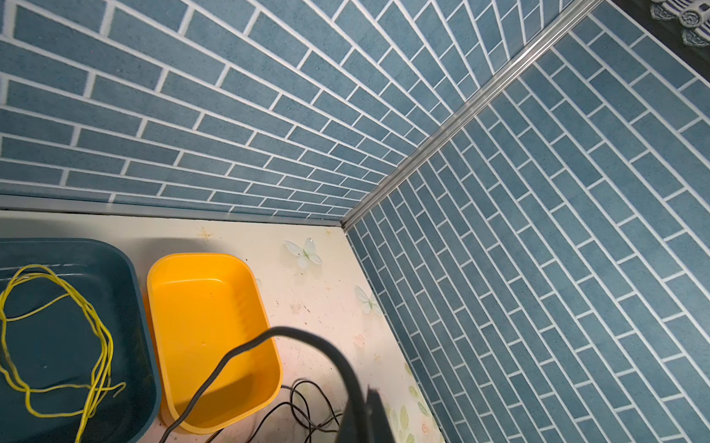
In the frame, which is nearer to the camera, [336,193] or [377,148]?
[377,148]

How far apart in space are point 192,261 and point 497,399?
781mm

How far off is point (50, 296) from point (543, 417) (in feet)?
3.132

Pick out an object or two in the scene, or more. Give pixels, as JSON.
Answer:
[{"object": "yellow wire", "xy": [103, 356]}, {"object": "black cable", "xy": [283, 331]}]

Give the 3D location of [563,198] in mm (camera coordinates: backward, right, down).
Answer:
(-649, 483, -48)

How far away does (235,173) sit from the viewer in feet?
1.933

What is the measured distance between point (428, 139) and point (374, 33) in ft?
1.336

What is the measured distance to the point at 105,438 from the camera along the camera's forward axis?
0.322 m

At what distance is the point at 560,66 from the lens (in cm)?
67.2

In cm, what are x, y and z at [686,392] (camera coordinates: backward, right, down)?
(-51.4, 64.0, 30.5)

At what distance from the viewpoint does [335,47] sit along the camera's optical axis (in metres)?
0.464

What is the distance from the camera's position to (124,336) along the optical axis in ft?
1.254

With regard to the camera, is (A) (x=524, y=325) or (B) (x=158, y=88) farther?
(A) (x=524, y=325)

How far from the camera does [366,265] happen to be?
98.0 cm

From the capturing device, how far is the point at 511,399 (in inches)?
27.22

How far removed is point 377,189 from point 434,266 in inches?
11.51

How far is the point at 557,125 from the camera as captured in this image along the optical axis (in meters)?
0.666

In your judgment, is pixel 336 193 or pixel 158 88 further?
pixel 336 193
